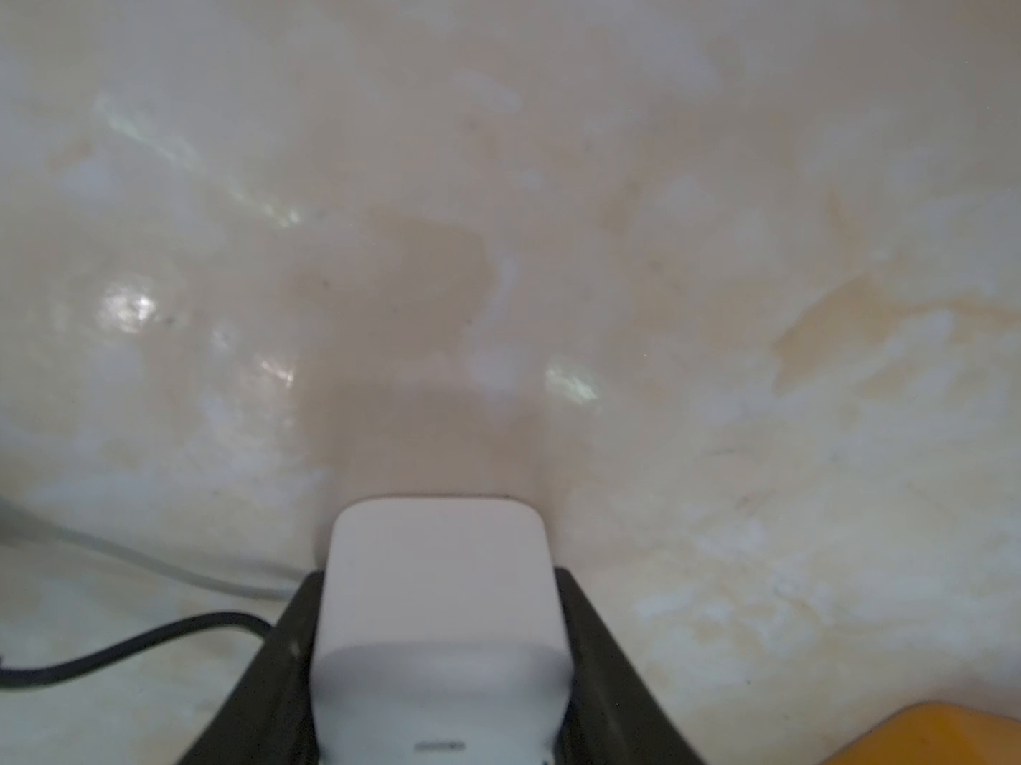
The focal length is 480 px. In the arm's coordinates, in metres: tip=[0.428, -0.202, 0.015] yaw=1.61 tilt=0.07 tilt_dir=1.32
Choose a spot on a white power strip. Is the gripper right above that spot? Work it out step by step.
White power strip: at (433, 644)
Going straight down, the gripper lands at: (441, 599)
Error right in the image ≈ -0.002 m
Error up in the image ≈ 0.021 m (measured in the arm's xy plane; from this camera angle, the point appears below the landing spot)
Image right, in the arm's axes = (cos(yaw), sin(yaw)) = (cos(1.61), sin(1.61)) = (-0.039, 0.999)
Image up, in the arm's axes = (-sin(yaw), cos(yaw)) = (-0.999, -0.039)
Move = error right × image right + error up × image up = -0.002 × (-0.039, 0.999) + 0.021 × (-0.999, -0.039) = (-0.021, -0.003) m
Goal = tip + move = (0.428, -0.202) + (-0.021, -0.003) = (0.407, -0.205) m
Distance to move = √((-0.021)² + (-0.003)²) = 0.021 m
Lined up (within 0.02 m)? 0.021 ≥ 0.02, so no
